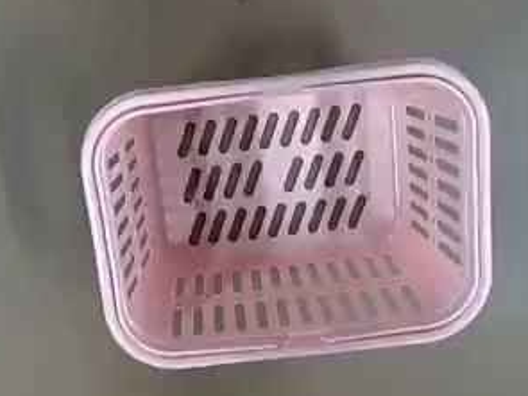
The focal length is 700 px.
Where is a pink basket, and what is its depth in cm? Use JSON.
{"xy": [299, 214], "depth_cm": 63.0}
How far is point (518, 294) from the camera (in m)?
0.645
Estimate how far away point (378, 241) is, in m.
0.628
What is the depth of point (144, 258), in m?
0.588
